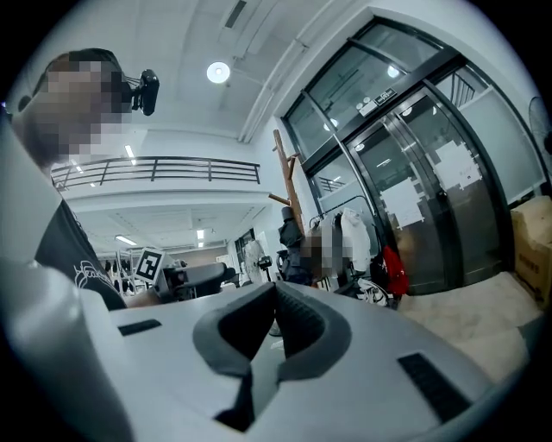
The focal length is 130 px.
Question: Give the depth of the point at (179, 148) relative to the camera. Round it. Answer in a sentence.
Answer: I'd estimate 8 feet.

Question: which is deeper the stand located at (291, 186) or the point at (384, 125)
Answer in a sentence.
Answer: It would be the point at (384, 125).

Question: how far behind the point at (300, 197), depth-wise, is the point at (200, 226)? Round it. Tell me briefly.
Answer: Estimated 5 feet.

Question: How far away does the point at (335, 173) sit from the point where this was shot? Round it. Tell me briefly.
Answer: Looks like 7 feet.

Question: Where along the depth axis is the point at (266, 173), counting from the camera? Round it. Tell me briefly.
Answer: About 10 feet.

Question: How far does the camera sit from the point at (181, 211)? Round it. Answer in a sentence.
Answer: It's roughly 8 feet from the lens.

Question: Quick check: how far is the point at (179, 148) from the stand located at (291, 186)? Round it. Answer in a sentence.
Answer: That's roughly 11 feet.

